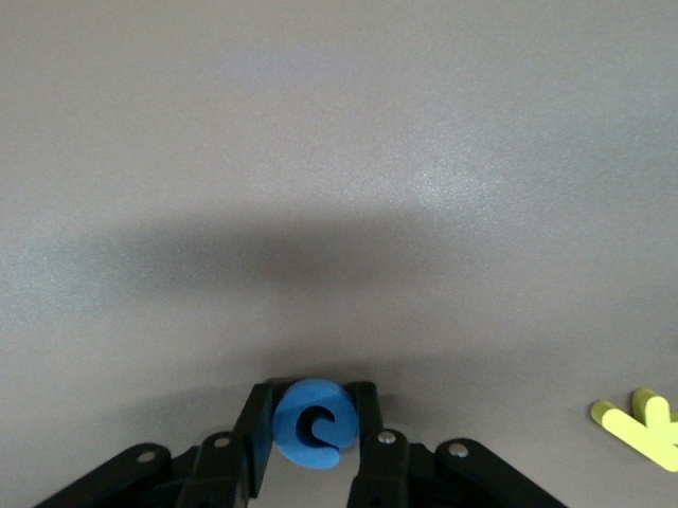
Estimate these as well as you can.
From the lens, the point at <557, 440> is about 15.2cm away.
From the lens, the point at <315, 369> is about 15.4cm away.
From the lens, the point at <150, 468> is about 10.4cm away.
From the lens, the point at <405, 225> is about 14.8cm away.
From the lens, the point at <489, 407> is about 15.2cm away.
From the lens, the point at <287, 280> is about 15.2cm away.
